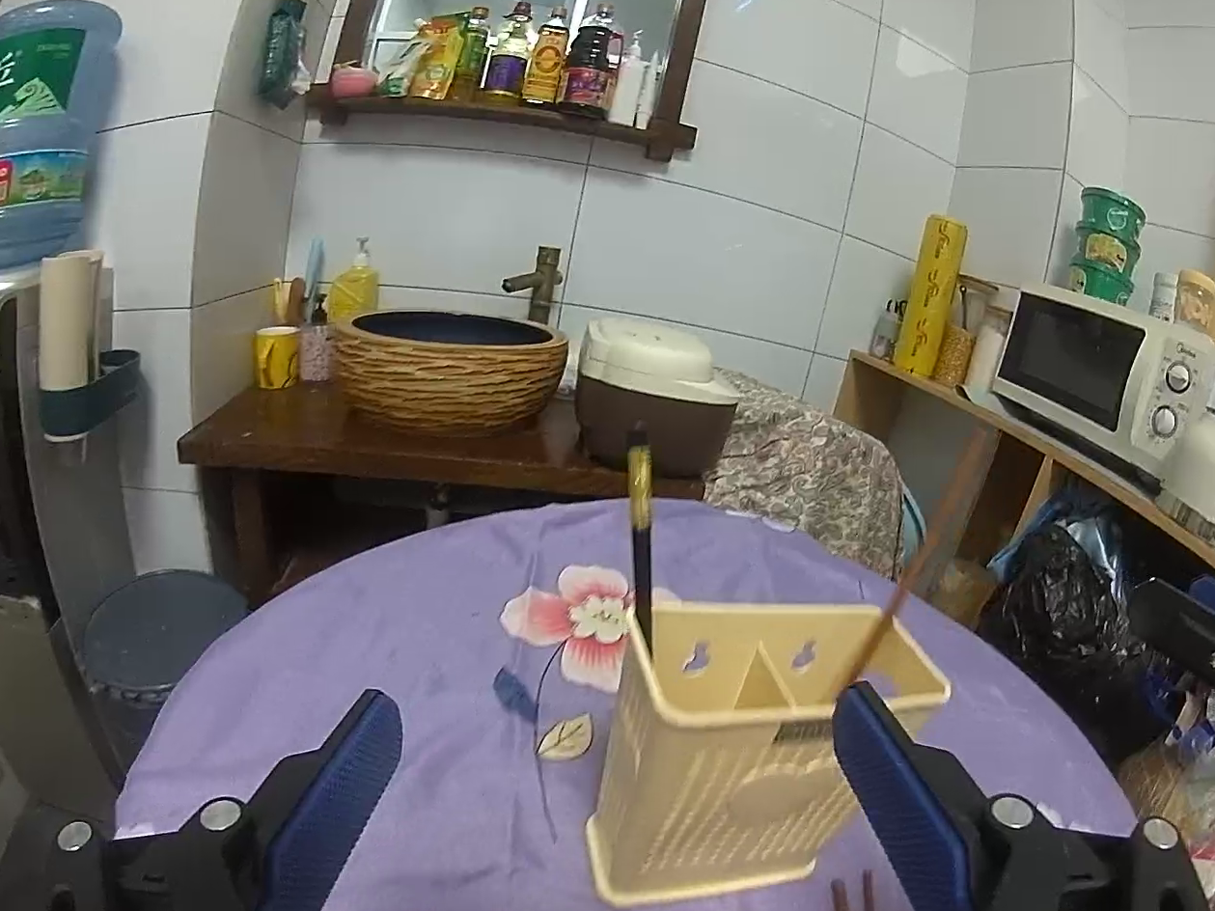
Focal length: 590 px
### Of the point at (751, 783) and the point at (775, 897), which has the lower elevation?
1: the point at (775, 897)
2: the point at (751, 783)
1

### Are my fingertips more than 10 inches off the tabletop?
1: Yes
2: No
2

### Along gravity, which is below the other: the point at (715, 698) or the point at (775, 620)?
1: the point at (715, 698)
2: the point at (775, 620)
1

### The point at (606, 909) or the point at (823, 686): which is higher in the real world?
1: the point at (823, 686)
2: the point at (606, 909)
1

